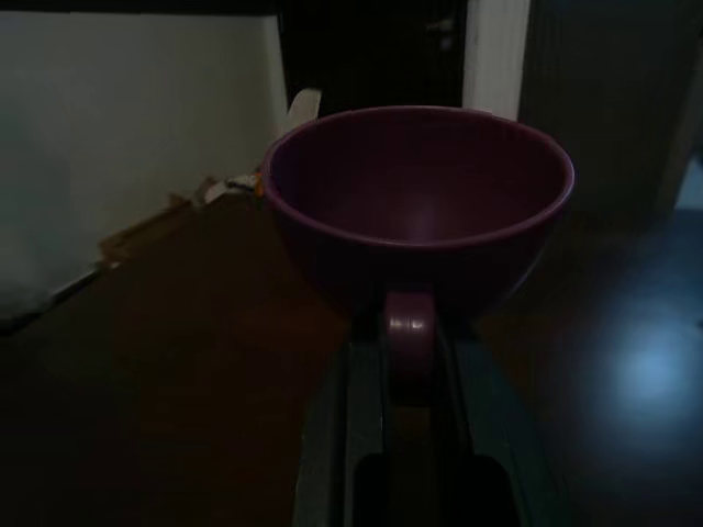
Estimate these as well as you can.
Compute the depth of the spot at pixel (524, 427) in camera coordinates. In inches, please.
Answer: 2.8
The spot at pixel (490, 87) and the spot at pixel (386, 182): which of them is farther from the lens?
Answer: spot at pixel (490, 87)
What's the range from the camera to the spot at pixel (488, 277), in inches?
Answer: 4.2
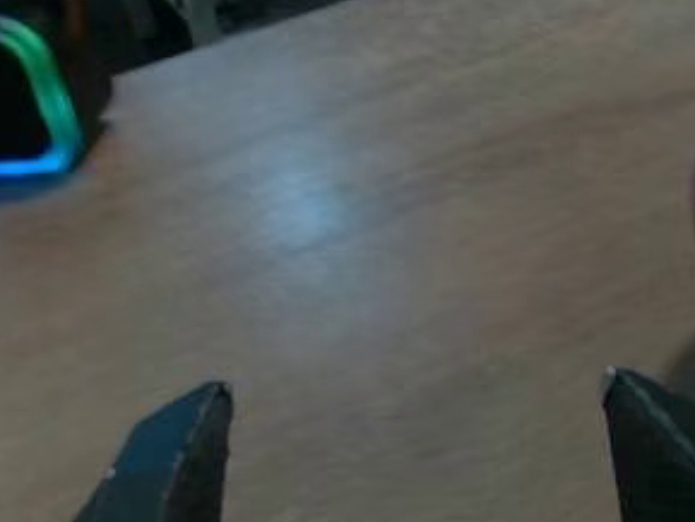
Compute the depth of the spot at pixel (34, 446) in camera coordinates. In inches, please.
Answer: 13.0
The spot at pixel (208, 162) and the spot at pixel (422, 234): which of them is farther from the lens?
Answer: spot at pixel (208, 162)
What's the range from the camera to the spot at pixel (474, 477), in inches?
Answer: 11.1
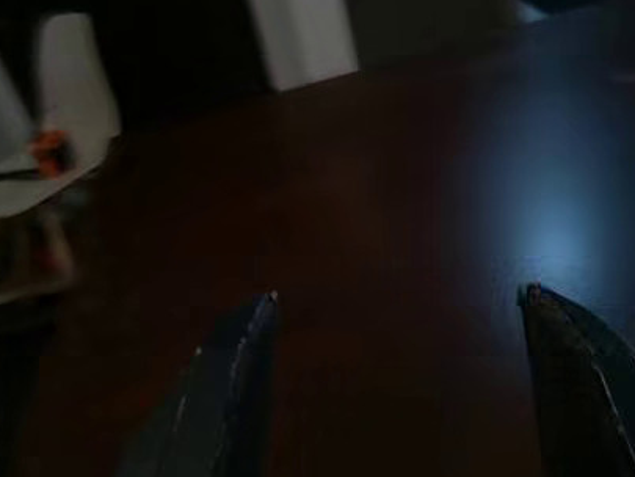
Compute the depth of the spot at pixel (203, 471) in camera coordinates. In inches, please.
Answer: 2.8
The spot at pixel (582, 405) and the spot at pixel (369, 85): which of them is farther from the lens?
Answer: spot at pixel (369, 85)
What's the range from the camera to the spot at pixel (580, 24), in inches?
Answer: 30.9
